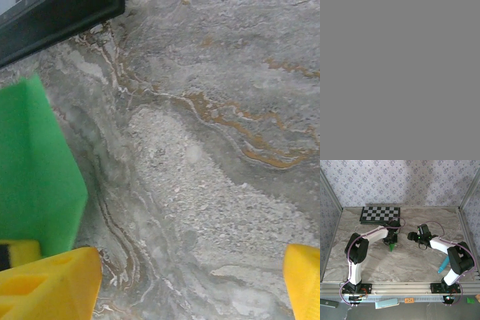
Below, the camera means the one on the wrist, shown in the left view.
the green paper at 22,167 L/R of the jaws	left
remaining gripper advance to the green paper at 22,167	10 cm
